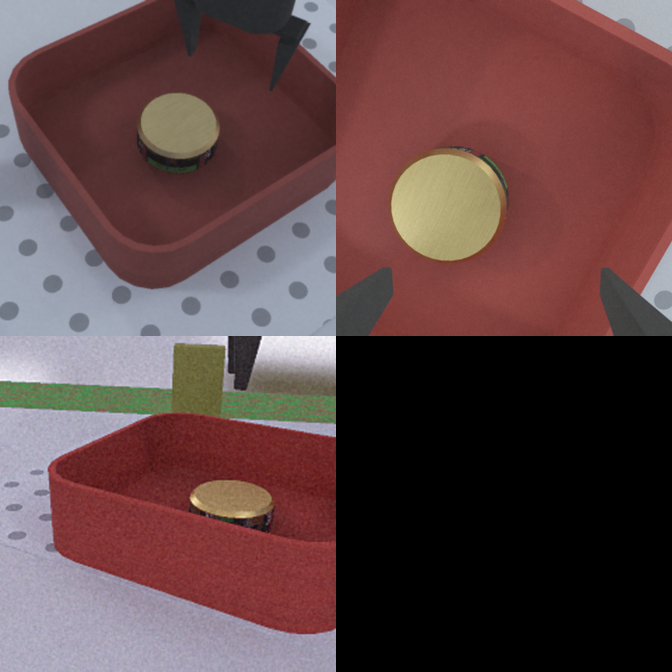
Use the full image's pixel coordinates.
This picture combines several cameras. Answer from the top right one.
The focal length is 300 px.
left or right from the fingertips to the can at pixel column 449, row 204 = left
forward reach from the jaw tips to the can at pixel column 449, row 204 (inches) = 4.1
